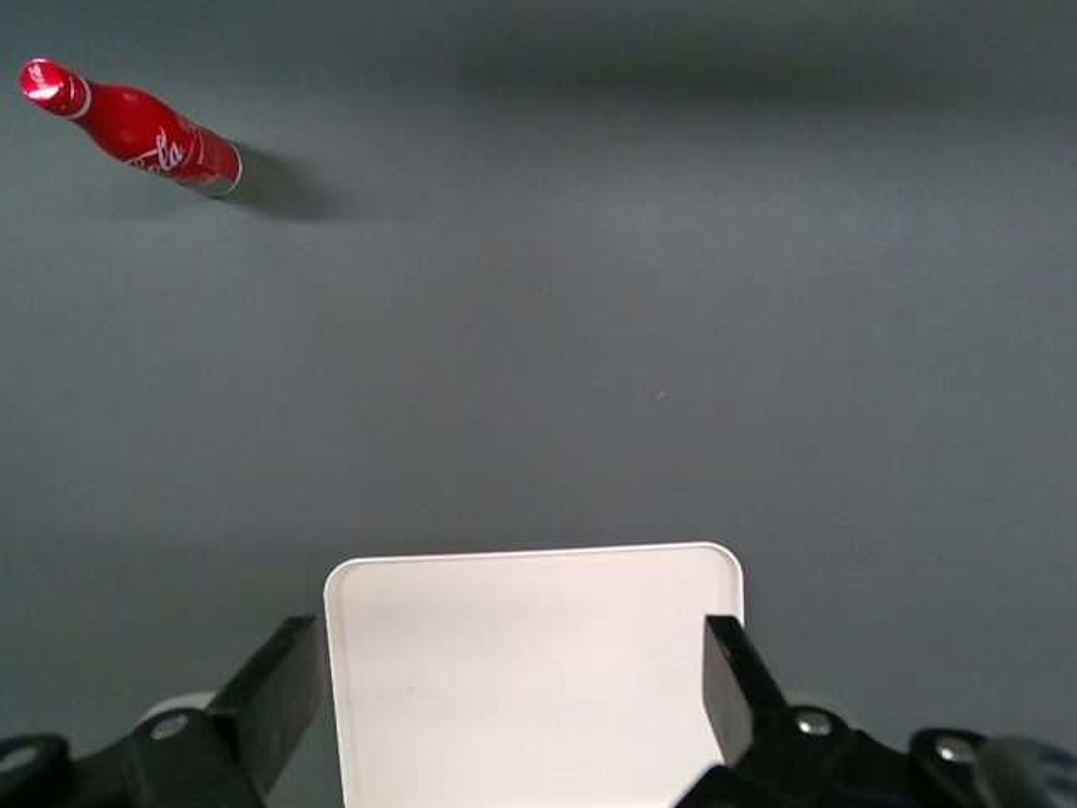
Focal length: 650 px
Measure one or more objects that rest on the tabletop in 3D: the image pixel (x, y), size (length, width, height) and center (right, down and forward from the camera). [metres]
- red bottle: [128, 123]; [0.058, 0.049, 0.167]; [-0.281, -0.194, 0.475] m

